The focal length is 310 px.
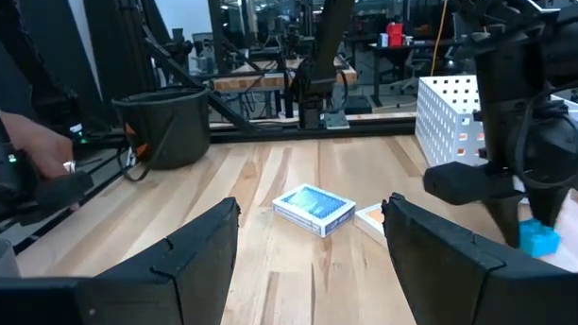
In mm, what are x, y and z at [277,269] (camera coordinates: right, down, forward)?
(-12, 112, 322)

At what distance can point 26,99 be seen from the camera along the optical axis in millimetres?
683

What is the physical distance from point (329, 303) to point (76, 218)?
385 mm

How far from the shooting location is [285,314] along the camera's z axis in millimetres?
270

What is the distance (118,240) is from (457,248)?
415 mm

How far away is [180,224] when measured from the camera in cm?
41.1

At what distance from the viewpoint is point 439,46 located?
144.61 inches

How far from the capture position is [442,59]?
3753 mm

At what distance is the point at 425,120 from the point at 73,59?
140.87 inches

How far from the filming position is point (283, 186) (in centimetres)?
49.1

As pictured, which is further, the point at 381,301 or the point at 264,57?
the point at 264,57

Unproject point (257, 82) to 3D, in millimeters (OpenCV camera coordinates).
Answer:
(-169, -426, 1644)

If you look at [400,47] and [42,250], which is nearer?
[42,250]

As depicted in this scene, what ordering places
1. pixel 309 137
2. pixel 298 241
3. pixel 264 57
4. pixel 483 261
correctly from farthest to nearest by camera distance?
1. pixel 264 57
2. pixel 309 137
3. pixel 298 241
4. pixel 483 261

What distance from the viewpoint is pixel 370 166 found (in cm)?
53.5

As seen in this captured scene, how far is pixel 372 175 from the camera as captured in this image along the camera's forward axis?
50.4 cm

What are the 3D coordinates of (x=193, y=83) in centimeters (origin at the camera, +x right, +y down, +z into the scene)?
(-20.2, -16.6, 64.7)

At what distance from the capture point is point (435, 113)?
0.474 meters

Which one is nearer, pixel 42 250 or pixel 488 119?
pixel 488 119

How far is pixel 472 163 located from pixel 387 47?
367.2 centimetres

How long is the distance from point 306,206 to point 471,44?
0.828 ft

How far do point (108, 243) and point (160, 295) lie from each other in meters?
0.397

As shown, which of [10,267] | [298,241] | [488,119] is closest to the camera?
[10,267]
